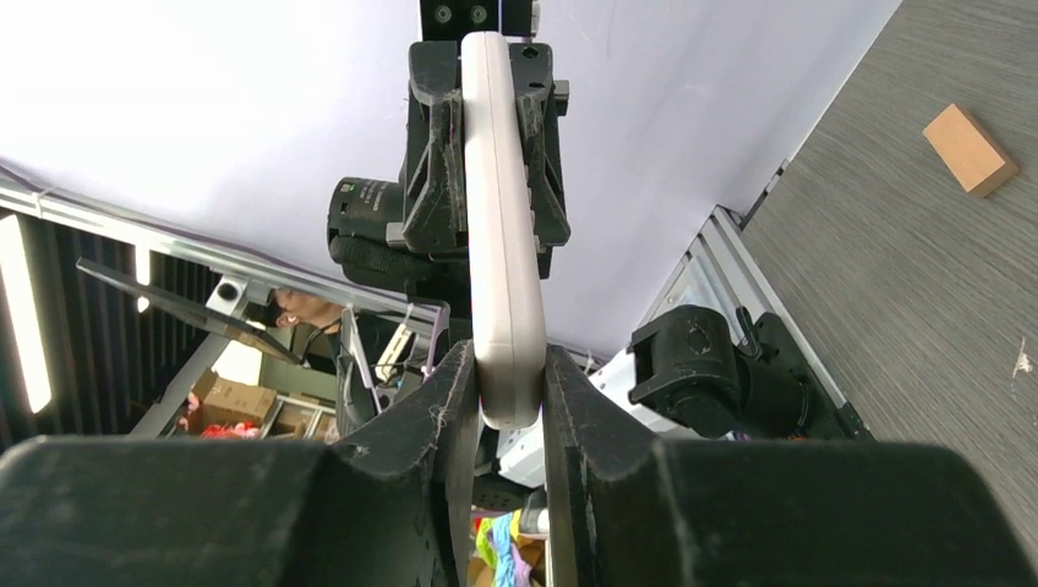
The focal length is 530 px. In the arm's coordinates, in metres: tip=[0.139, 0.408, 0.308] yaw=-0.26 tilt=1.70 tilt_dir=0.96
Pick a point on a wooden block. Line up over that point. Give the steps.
Wooden block: pixel (978, 162)
Going straight down, the gripper lands: right of the picture
Offset right in the picture ≈ 0.108 m (measured in the arm's xy plane; from this camera angle, the point appears left of the landing spot)
Offset up in the picture ≈ 0.220 m
Picture right, in the arm's axes = (cos(yaw), sin(yaw)) = (cos(-0.26), sin(-0.26)) = (0.966, -0.257)
Picture up, in the arm's axes = (-sin(yaw), cos(yaw)) = (0.257, 0.966)
Move = offset right × picture right + offset up × picture up = 0.108 × (0.966, -0.257) + 0.220 × (0.257, 0.966) = (0.161, 0.185) m
Goal = tip + move = (0.139, 0.408) + (0.161, 0.185) = (0.300, 0.593) m
Length of the move = √(0.161² + 0.185²) = 0.245 m
Lined up before the move (within 0.02 m)? 0.245 ≥ 0.02, so no
